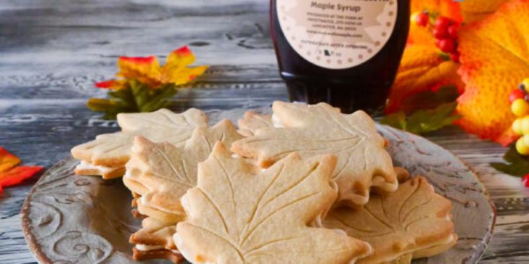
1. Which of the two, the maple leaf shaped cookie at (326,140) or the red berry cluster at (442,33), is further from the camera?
the red berry cluster
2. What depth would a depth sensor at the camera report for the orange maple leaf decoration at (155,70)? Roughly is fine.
27 in
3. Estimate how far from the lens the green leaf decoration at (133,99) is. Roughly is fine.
25 in
